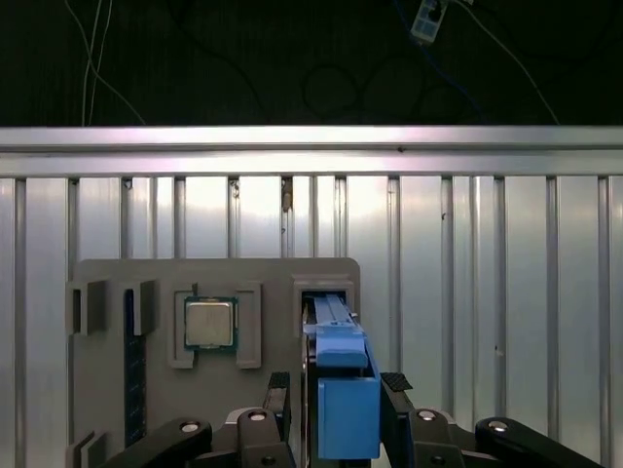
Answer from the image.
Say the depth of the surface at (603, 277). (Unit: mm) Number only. 289
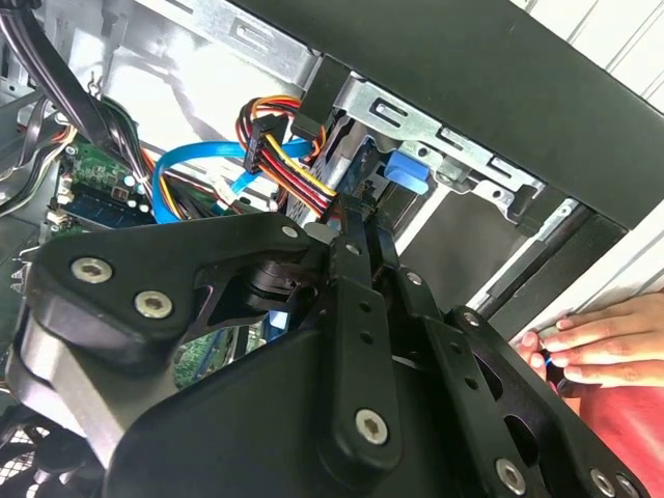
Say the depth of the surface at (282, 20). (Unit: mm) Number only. 113
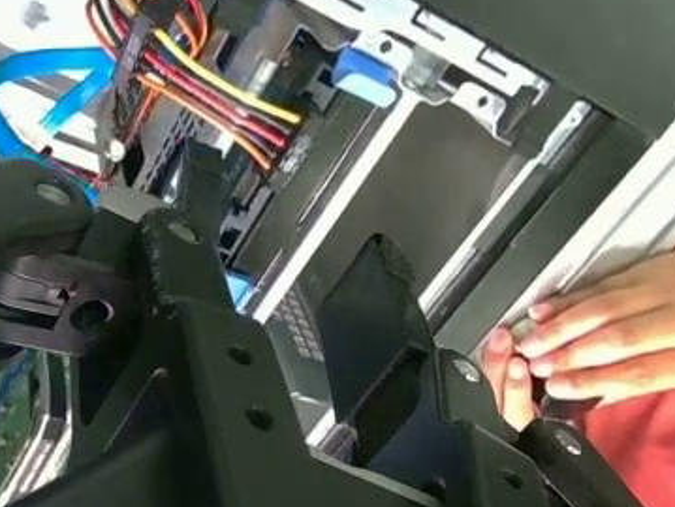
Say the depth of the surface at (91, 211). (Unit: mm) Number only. 116
